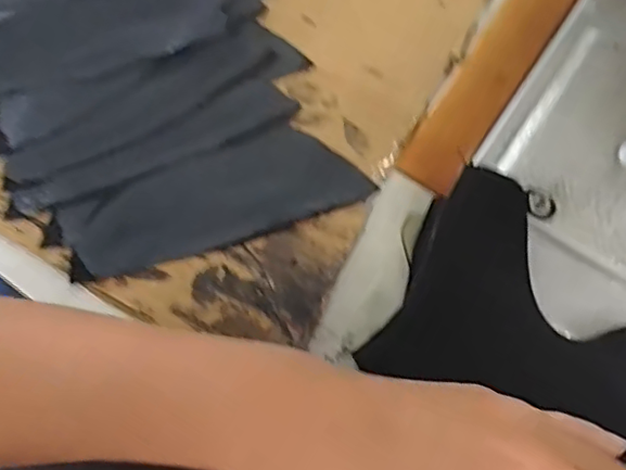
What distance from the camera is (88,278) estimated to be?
273 millimetres

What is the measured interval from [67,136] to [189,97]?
2.39 inches

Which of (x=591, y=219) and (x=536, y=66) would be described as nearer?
(x=591, y=219)

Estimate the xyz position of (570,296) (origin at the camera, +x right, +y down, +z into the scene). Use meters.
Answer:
(0.110, 0.026, 0.266)

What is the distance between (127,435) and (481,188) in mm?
175

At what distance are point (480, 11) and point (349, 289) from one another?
0.170 metres

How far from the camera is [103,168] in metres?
0.288

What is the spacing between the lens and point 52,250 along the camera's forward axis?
0.276 metres

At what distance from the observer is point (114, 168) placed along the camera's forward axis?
0.288m

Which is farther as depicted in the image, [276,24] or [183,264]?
[276,24]

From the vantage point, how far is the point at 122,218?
28.0cm

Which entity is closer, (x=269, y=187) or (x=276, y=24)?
(x=269, y=187)

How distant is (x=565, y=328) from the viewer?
0.867 feet

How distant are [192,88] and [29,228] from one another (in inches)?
4.00

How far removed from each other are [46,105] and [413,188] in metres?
0.183

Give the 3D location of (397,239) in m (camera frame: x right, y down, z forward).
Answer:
(0.039, 0.001, 0.288)

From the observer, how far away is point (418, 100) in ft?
1.006

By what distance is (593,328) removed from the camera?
26.4 centimetres

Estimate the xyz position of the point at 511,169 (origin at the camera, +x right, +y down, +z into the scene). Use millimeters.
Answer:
(91, -31, 284)

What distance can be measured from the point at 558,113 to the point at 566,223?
5.4 centimetres

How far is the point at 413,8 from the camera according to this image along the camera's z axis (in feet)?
1.065
